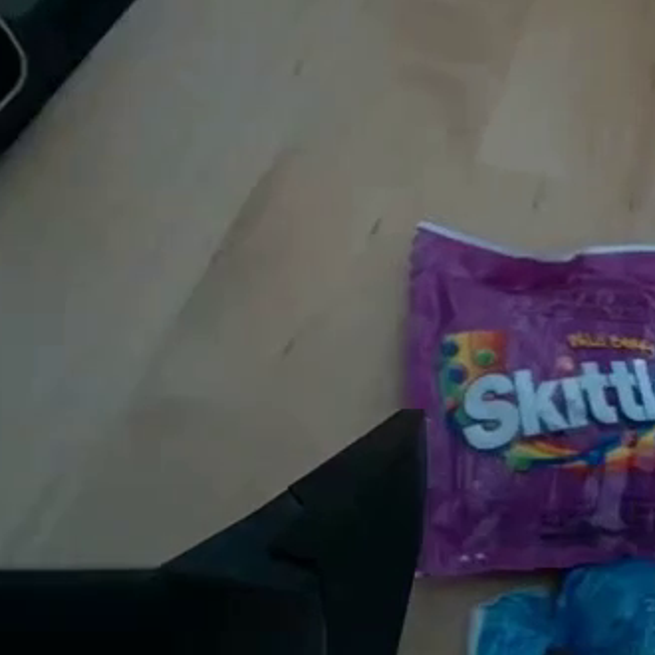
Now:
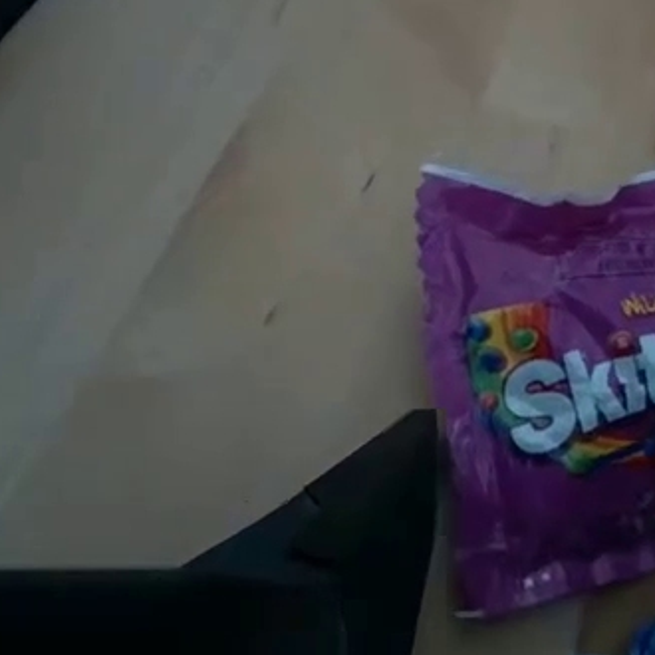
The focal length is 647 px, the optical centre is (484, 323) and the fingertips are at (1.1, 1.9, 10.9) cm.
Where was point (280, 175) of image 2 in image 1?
[298, 221]
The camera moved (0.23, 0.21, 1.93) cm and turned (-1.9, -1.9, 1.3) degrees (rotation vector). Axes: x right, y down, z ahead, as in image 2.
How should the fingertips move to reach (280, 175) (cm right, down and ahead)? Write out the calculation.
Match in image 1: (298, 221)
Lens distortion: small
Without the rotation = (298, 221) rotated by (1.9, 1.9, -1.3) degrees = (318, 204)
Shift in x = 318 − 280 = 38 px
Pixels from centre = 318 − 484 = -166 px
Depth = (focal length × move right − pixels from centre × move ahead) / shift = (647 × 0.23 − (-166) × 1.93) / 38 = (148.81 − (-320.38)) / 38 = 469.19 / 38 = 12.3 cm
Right of the camera = (x − centre x) × depth / focal length = (280 − 484) × 12.3 / 647 = -3.9 cm
Down from the camera = (y − centre y) × depth / focal length = (175 − 323) × 12.3 / 647 = -2.8 cm
From the fingertips = (right, down, depth) − fingertips = (-3.9, -2.8, 12.3) − (1.1, 1.9, 10.9) = (-5.0, -4.7, 1.4) cm
If I closed now, would that point be between the fingertips? no
